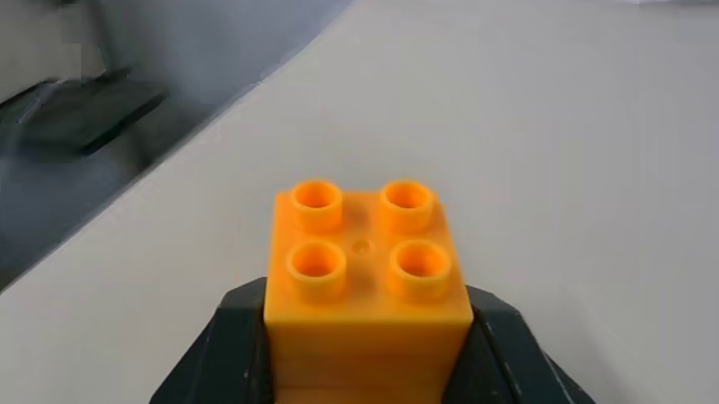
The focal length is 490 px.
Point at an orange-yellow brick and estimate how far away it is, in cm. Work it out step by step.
Location: (368, 313)
Endpoints: (266, 306), (469, 306)
Span in pixels = 469 - 266 = 203 px
Actual span ~ 3.1 cm
Depth = focal length * actual span / span in pixels = 490 * 3.1 / 203 = 7.5 cm
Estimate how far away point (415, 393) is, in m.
0.09
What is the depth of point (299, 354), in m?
0.08
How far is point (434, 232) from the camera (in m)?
0.09
